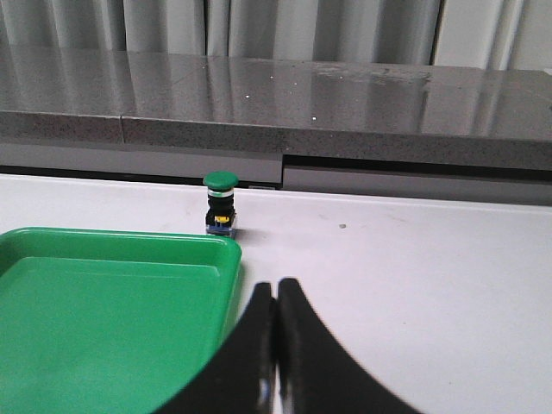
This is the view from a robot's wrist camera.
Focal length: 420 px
Is the green button at (220, 204) at less than 80cm from the camera? -> yes
Measure how far the point at (39, 222) and the green button at (220, 204) are from each other. Answer in a sentence. -> The point at (39, 222) and the green button at (220, 204) sit about 23.8cm from each other.
So how far away from us is the point at (135, 256) in this picture? Answer in a sentence. -> From the lens, the point at (135, 256) is about 45.1cm away.
